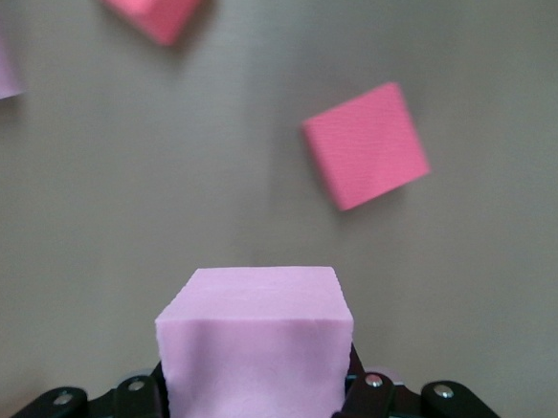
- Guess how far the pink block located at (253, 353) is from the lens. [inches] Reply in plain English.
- Maybe 4.7 in.
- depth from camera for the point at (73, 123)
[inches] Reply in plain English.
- Roughly 10.7 in from the viewpoint.
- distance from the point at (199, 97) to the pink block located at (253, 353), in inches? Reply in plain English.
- About 8.1 in apart.
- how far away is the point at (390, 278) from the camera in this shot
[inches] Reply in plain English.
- It's roughly 11.6 in from the lens.
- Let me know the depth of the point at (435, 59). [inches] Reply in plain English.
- Approximately 10.7 in.
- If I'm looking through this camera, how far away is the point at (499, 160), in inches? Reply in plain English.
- 11.1 in, roughly.
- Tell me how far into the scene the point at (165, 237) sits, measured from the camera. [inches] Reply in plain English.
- I'd estimate 11.3 in.
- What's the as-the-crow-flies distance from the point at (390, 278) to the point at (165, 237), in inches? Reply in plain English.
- Close to 7.1 in.
